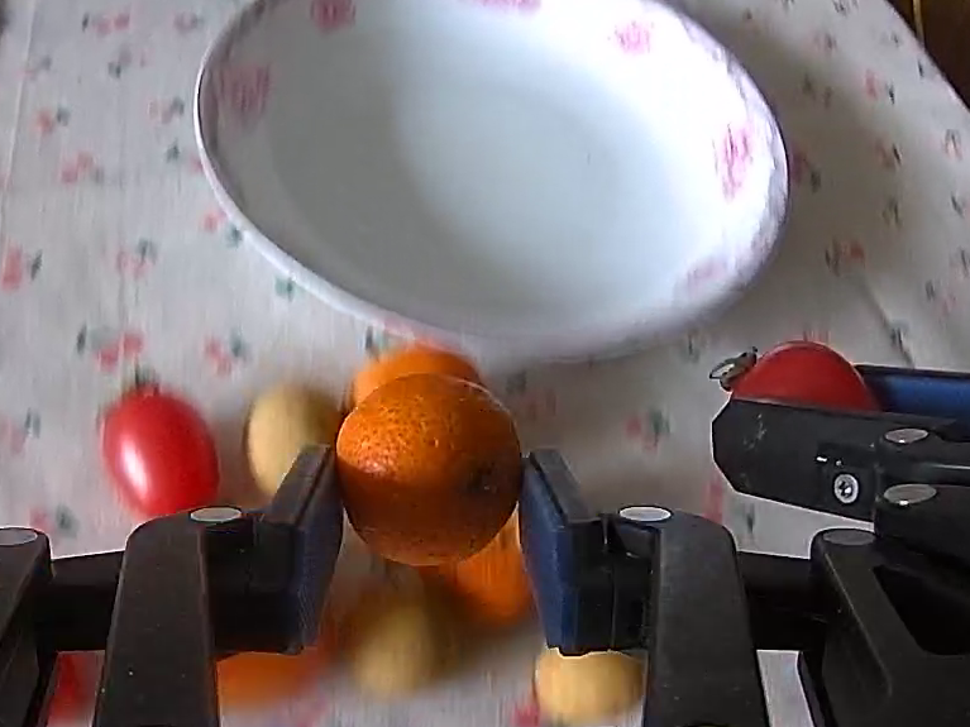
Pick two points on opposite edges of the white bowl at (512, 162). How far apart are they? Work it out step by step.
Physical span: about 17.3 cm
Edge pixels: (209, 48), (769, 251)
Span in pixels = sqrt((769 - 209)^2 + (251 - 48)^2) = 596 px
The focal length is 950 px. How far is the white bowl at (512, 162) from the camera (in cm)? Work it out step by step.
Depth = focal length * physical span / span in pixels = 950 * 17.3 / 596 = 27.6 cm
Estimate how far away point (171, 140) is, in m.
0.294
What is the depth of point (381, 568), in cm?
20.9
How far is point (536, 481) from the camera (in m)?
0.128
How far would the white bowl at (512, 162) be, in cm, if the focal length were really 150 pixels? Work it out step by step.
Depth = focal length * physical span / span in pixels = 150 * 17.3 / 596 = 4.4 cm
